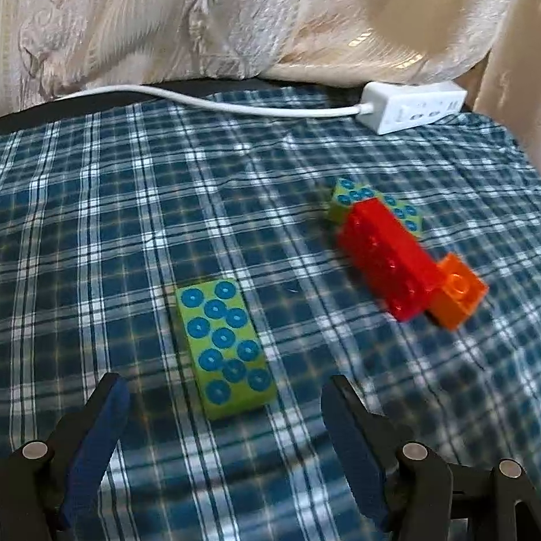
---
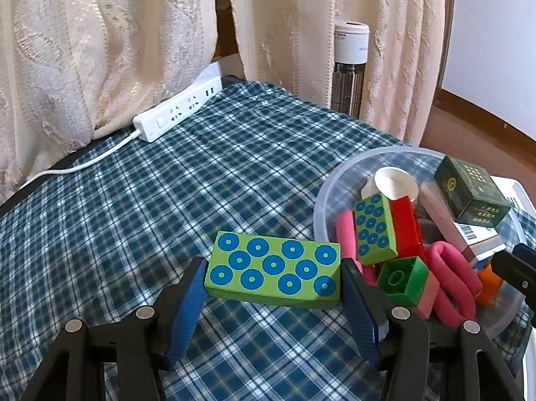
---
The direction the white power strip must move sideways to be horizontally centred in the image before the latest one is left.
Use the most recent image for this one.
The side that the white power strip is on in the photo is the left.
